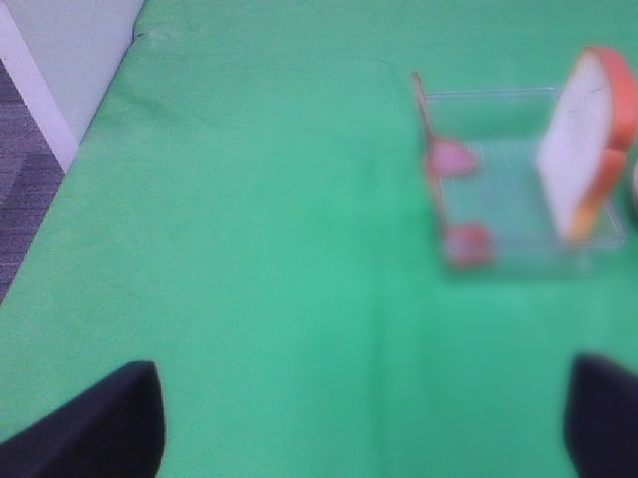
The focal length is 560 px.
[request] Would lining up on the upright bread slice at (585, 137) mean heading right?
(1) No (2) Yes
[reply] 2
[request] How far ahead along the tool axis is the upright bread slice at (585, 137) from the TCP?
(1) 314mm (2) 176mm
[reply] 1
